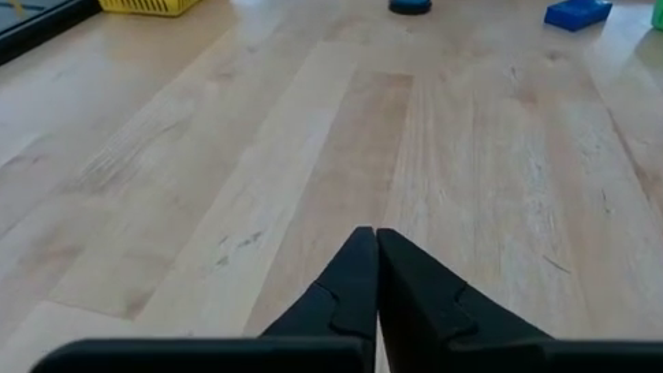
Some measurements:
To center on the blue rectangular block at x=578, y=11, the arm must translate right.
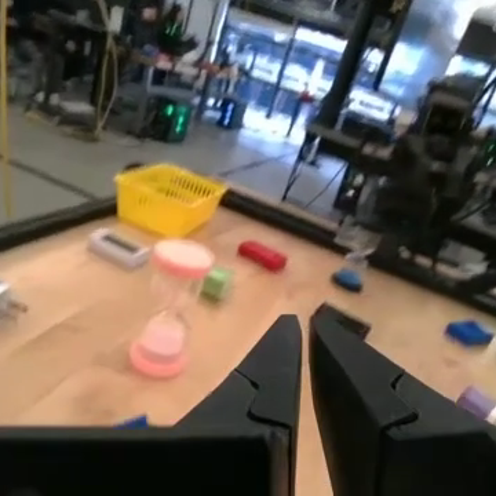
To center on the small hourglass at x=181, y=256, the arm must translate left.
